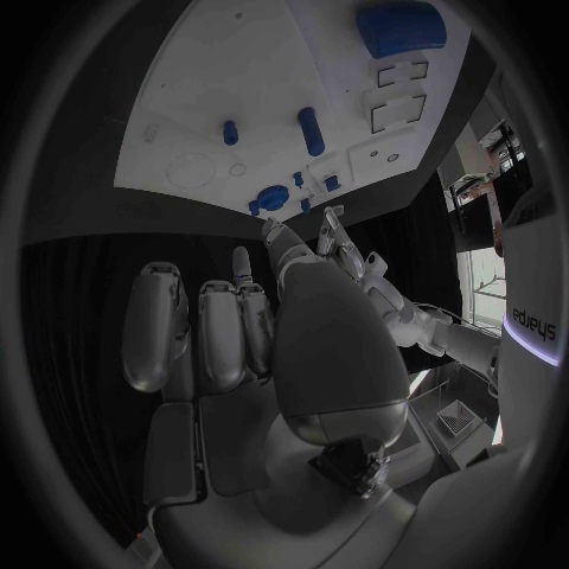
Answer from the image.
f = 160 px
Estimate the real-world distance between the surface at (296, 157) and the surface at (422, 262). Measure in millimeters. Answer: Around 1604 millimeters, point to point.
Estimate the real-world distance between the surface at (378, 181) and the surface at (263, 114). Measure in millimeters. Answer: Around 329 millimeters, point to point.
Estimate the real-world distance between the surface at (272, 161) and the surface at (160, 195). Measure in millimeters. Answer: Around 166 millimeters, point to point.
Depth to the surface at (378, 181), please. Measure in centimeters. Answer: It's roughly 31.0 centimeters from the lens.
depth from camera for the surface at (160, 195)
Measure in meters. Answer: Maybe 0.176 meters.
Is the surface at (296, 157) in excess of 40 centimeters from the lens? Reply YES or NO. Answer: NO
